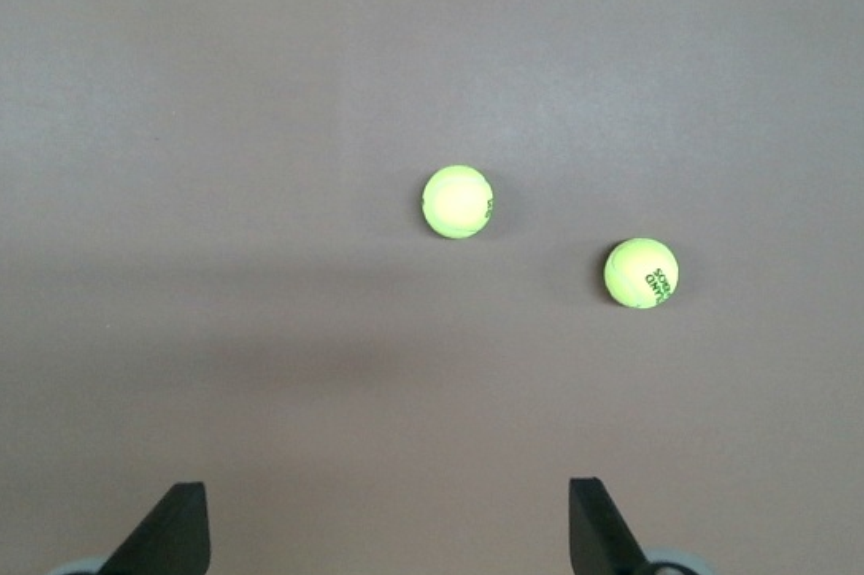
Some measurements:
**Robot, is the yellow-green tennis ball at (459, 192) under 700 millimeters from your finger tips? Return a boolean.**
True

